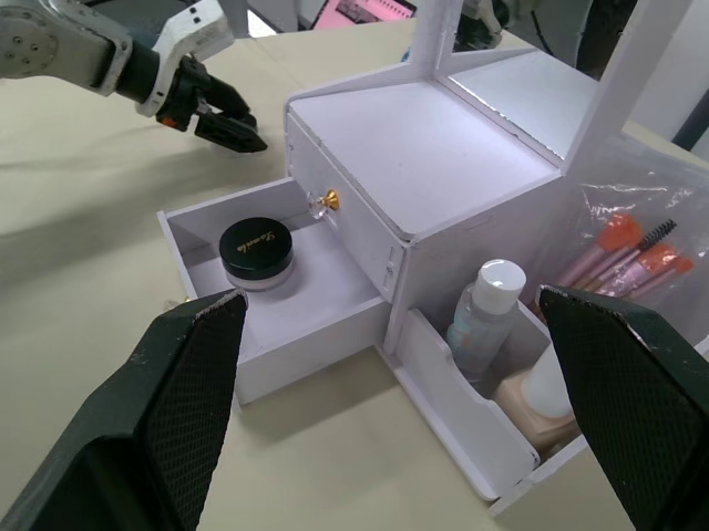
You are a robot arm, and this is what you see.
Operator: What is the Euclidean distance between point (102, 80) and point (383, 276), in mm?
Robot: 290 mm
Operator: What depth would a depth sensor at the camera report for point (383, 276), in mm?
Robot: 251 mm
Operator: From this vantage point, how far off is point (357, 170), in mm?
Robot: 258 mm
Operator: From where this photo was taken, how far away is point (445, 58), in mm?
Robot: 344 mm
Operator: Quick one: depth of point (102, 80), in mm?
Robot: 350 mm
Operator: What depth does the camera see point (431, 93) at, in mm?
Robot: 333 mm
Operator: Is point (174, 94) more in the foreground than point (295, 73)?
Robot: yep
